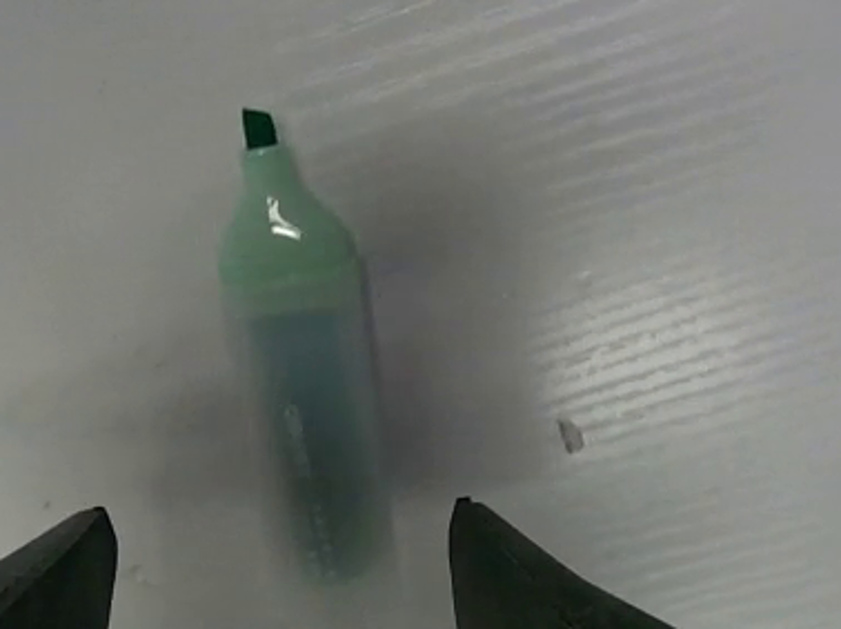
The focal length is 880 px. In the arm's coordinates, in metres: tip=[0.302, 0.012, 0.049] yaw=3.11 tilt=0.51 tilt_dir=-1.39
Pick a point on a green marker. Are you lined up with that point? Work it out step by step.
Green marker: pixel (308, 405)
Spot straight below the gripper: (297, 470)
Error right in the picture ≈ 0.003 m
Error up in the picture ≈ 0.013 m
Picture right, in the arm's axes = (cos(yaw), sin(yaw)) = (cos(3.11), sin(3.11)) = (-1.000, 0.032)
Picture up, in the arm's axes = (-sin(yaw), cos(yaw)) = (-0.032, -1.000)
Move = error right * picture right + error up * picture up = 0.003 * (-1.000, 0.032) + 0.013 * (-0.032, -1.000) = (-0.003, -0.013) m
New position = tip + move = (0.302, 0.012) + (-0.003, -0.013) = (0.299, -0.001) m
Length of the move = sqrt((-0.003)^2 + (-0.013)^2) = 0.013 m
Lined up (within 0.02 m)? 0.013 < 0.02, so yes
